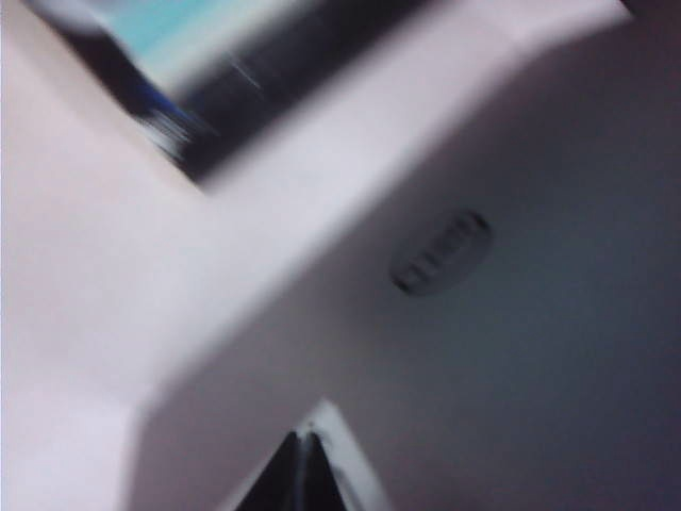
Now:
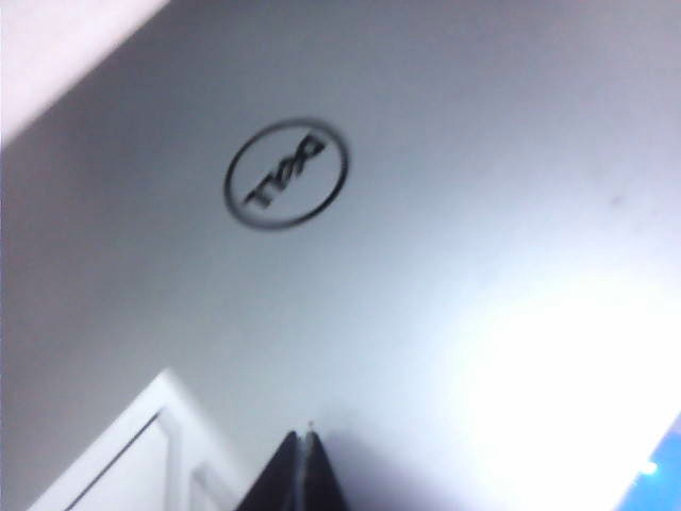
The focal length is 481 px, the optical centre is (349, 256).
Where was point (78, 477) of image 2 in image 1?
out of view
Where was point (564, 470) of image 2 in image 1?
out of view
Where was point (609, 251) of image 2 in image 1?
out of view
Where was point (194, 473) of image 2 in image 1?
out of view
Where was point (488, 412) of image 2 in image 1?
out of view
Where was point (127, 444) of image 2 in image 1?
out of view
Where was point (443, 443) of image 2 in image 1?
out of view
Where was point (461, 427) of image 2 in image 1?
out of view
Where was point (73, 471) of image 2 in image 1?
out of view
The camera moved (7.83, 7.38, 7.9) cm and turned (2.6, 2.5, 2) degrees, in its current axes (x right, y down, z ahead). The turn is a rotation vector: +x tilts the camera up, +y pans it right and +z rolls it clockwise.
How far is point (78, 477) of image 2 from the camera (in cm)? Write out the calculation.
In image 1: out of view, so can't triangulate
Depth ≈ 12.4 cm
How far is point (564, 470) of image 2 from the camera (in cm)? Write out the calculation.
In image 1: out of view, so can't triangulate
Depth ≈ 10.2 cm
